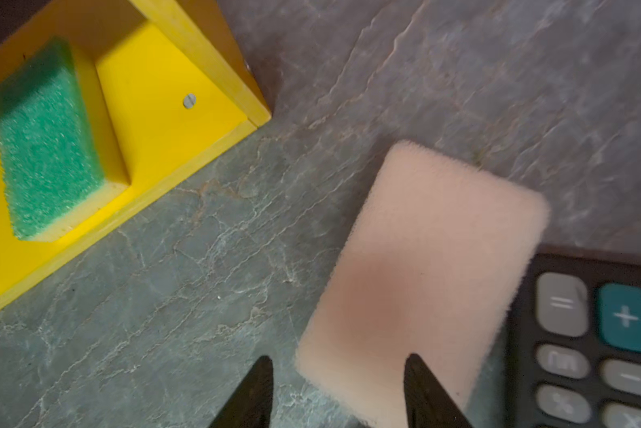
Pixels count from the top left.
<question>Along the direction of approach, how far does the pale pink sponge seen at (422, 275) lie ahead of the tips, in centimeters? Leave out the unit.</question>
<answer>3</answer>
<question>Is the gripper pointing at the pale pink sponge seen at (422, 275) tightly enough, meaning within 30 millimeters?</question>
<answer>No.</answer>
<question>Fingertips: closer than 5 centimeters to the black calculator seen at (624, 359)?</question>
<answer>No.</answer>
